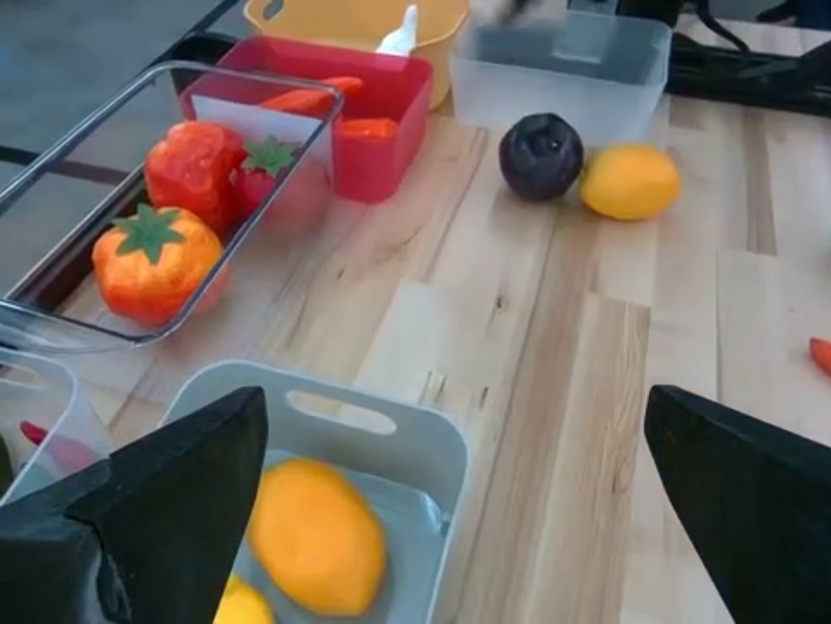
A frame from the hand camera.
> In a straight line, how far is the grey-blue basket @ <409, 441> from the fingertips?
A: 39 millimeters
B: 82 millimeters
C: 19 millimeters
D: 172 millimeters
D
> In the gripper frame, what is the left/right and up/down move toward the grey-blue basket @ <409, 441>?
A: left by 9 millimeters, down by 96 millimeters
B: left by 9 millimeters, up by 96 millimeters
A
